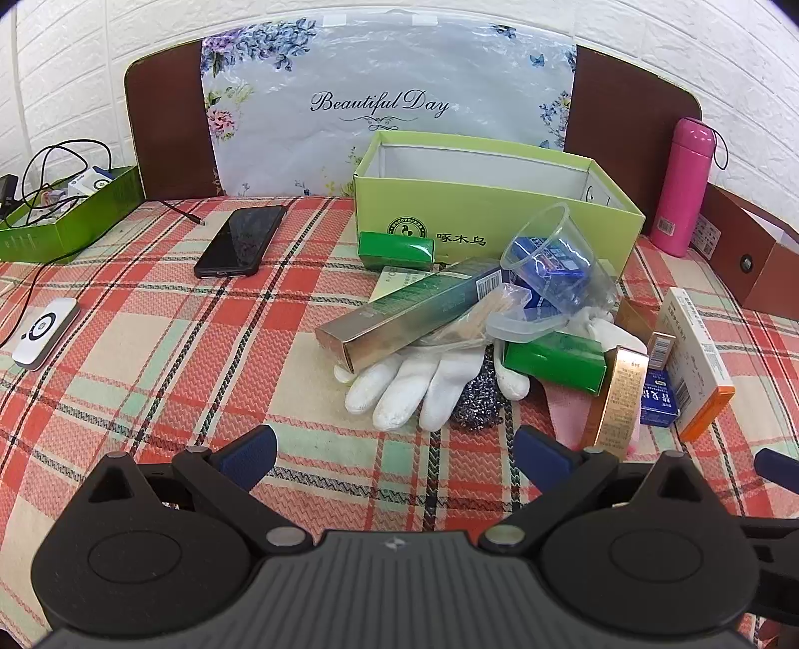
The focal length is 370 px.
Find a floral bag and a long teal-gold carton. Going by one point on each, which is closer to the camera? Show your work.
Floral bag: pixel (385, 100), depth ~ 39.2 cm
Long teal-gold carton: pixel (405, 315), depth ~ 21.8 cm
Comparison: 21.8 < 39.2
Answer: long teal-gold carton
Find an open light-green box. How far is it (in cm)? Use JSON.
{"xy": [495, 220], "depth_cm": 31.3}
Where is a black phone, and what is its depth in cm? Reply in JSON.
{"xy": [240, 242], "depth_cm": 37.5}
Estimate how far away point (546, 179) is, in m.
0.418
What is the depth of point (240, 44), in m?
0.338
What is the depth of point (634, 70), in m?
0.304
